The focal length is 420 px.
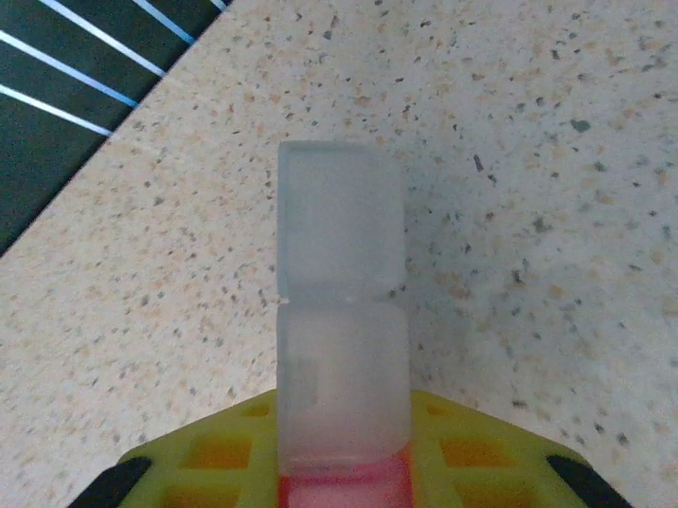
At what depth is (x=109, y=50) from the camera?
0.15 meters

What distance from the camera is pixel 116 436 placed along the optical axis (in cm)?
16.2

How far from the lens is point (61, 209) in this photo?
18.8cm

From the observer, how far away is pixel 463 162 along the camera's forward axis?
0.12 m

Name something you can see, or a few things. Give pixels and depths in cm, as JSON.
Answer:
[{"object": "vial", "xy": [342, 316], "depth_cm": 6.4}]

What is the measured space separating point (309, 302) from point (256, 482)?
2.6 cm

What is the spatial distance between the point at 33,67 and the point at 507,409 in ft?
0.61

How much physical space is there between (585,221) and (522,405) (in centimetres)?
4.9

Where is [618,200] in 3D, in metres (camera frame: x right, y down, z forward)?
(0.068, -0.014, 0.101)

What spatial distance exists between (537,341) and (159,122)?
159 mm

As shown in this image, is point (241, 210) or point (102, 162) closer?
point (241, 210)

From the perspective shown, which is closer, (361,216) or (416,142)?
(361,216)

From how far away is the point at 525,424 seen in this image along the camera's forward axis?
0.343 ft

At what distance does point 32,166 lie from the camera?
0.17 metres

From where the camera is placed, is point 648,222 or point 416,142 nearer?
point 648,222

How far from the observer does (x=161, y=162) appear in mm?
165

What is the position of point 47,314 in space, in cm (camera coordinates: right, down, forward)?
(-13.3, 2.6, 18.6)

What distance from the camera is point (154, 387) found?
6.13 inches
